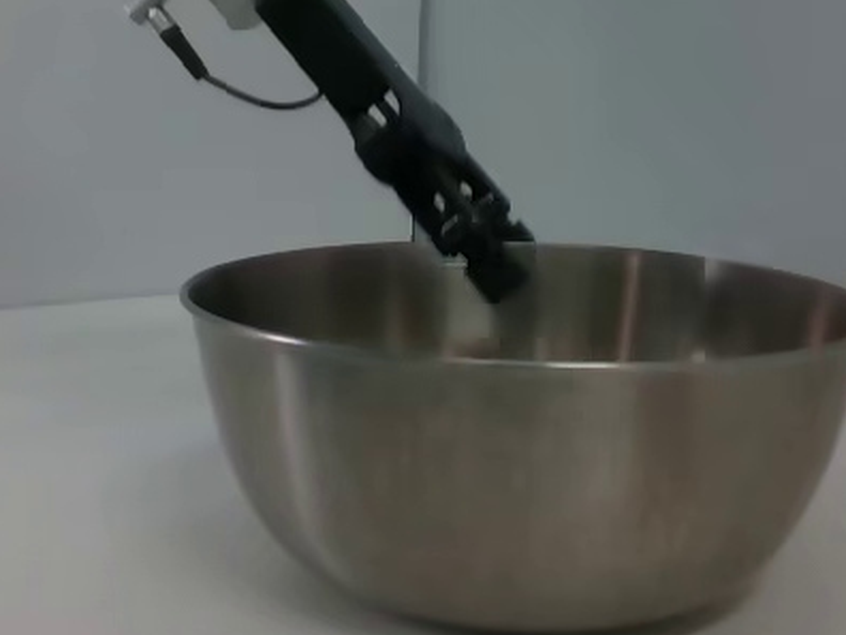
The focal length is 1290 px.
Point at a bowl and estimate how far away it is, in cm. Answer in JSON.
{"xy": [580, 456], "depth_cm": 35.7}
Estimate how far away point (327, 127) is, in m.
0.98
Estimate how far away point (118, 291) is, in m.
0.91
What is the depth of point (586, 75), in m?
0.90
